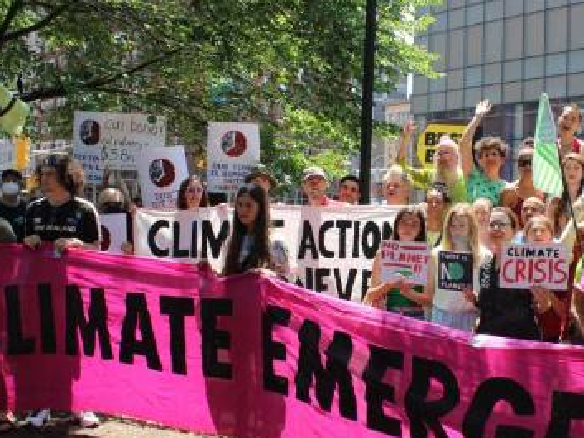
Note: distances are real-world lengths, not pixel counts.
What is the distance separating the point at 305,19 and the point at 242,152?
2822 millimetres

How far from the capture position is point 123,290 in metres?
7.11

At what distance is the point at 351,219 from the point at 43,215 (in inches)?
104

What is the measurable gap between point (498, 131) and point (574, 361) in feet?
152

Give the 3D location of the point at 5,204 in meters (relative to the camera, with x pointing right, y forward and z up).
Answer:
(-2.72, 9.91, 0.14)

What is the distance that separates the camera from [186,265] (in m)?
6.84

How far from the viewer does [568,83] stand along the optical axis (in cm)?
4510

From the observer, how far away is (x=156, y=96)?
47.5 ft

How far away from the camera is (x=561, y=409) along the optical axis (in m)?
4.62

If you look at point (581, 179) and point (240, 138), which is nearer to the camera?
point (581, 179)

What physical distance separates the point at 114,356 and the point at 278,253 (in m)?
1.45

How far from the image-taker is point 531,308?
555 cm

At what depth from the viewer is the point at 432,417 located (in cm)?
514

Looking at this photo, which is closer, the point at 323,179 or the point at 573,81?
the point at 323,179

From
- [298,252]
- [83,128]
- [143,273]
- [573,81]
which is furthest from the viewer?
[573,81]

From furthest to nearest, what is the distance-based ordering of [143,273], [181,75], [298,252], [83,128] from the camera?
[181,75] > [83,128] > [298,252] > [143,273]

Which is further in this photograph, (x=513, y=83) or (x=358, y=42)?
(x=513, y=83)

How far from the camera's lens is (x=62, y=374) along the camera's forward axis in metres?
7.43

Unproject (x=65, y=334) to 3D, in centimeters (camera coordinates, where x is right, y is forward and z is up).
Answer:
(-163, 744, -84)

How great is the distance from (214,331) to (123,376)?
3.07 feet

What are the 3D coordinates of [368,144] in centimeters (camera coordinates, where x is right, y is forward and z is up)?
(74, 975, 72)

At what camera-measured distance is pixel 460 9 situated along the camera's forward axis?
51697mm

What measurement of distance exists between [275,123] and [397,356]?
30.5ft
